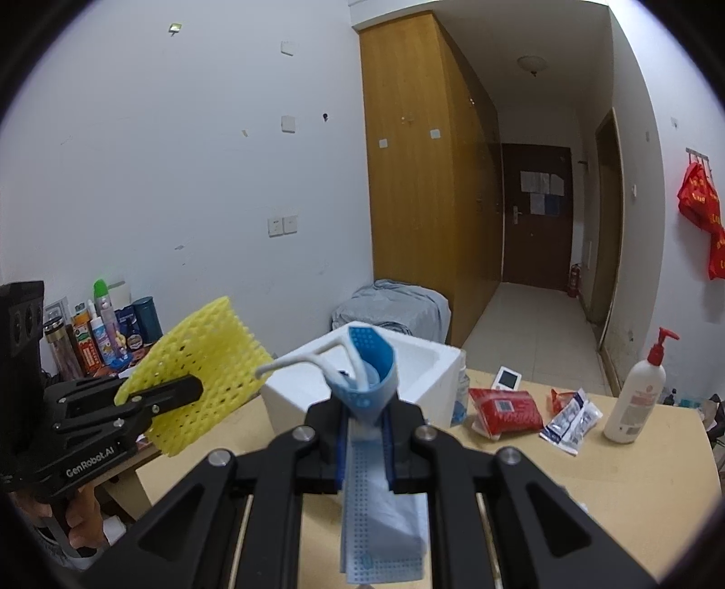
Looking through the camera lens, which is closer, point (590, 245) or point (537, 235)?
point (590, 245)

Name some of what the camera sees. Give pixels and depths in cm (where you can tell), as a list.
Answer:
- blue face mask (376, 499): 10.9 cm
- pump bottle (637, 399)
- red packet (505, 410): 34.1 cm

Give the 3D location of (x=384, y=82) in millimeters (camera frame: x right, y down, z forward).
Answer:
(145, -1506, 1390)

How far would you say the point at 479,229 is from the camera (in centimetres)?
207.9

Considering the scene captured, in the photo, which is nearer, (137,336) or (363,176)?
(137,336)

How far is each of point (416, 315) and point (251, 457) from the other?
1419 millimetres

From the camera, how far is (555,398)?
385mm

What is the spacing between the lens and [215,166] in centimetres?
89.1

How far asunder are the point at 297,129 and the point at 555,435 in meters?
1.533

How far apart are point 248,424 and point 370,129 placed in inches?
72.20

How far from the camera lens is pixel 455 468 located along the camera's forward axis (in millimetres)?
63

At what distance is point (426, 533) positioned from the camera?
0.300 feet

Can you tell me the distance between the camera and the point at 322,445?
7.7cm

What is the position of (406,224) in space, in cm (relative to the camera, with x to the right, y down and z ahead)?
(27.5, -53.3, 168.6)

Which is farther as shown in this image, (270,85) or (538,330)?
(538,330)

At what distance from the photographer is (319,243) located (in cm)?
146.1

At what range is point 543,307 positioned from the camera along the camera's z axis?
2736mm

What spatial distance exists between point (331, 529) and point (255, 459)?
27.2cm
